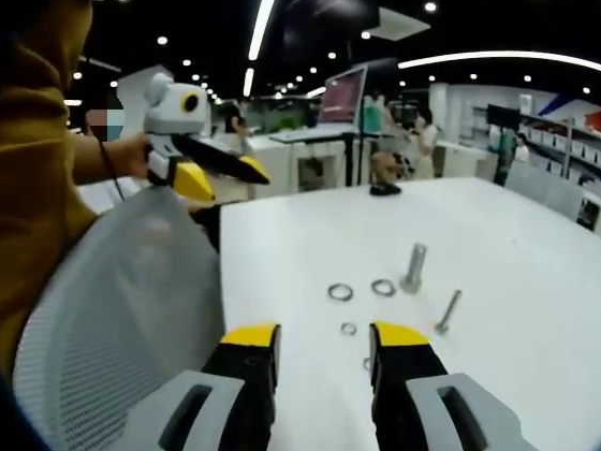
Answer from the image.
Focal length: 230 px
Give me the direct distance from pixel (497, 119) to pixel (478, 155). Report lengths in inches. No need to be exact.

It's about 25 in.

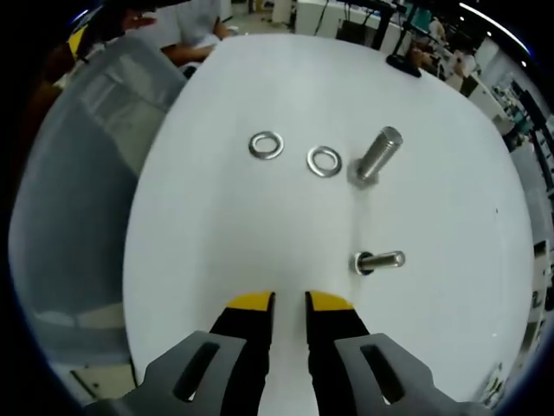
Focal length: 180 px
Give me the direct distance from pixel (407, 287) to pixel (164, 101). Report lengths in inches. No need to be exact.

It's about 17 in.

